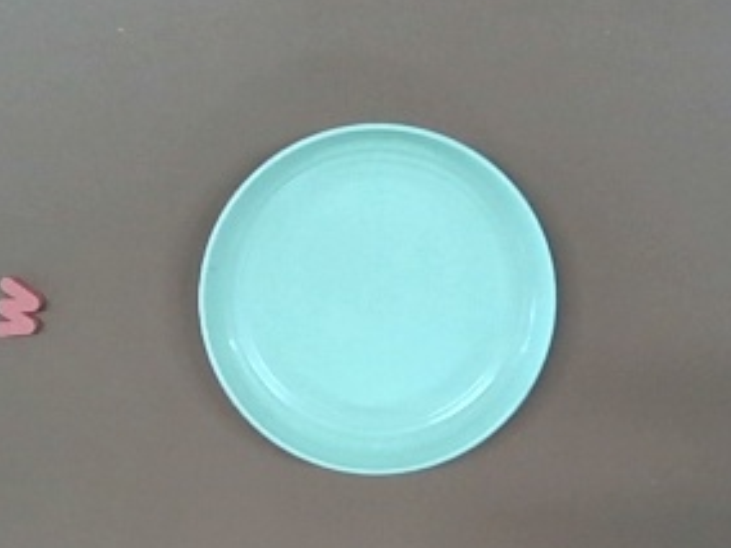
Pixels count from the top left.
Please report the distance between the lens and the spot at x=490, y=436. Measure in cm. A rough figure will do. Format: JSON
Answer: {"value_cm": 59}
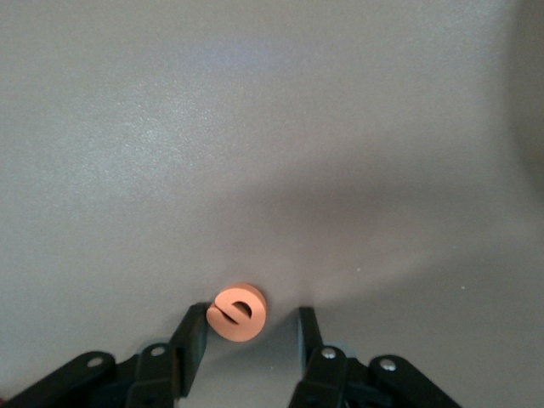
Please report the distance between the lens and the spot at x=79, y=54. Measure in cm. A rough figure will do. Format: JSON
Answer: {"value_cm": 15}
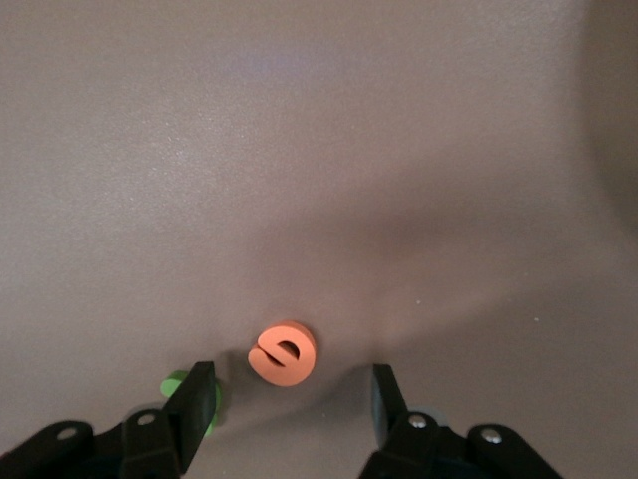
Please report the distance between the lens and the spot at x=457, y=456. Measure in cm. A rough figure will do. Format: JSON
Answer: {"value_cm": 10}
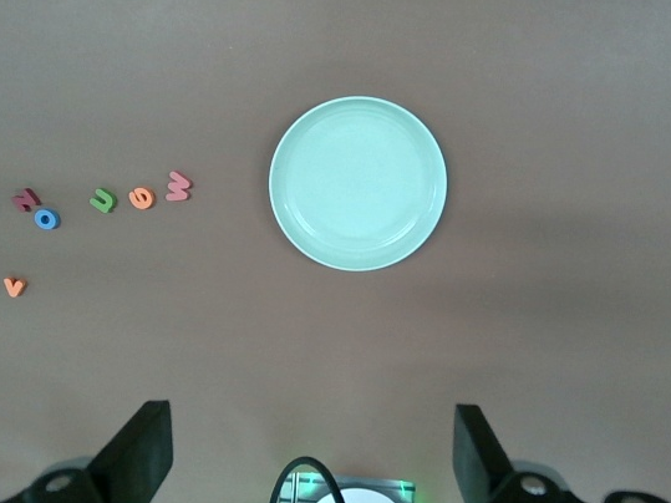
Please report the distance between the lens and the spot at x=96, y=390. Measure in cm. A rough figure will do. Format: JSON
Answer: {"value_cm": 67}
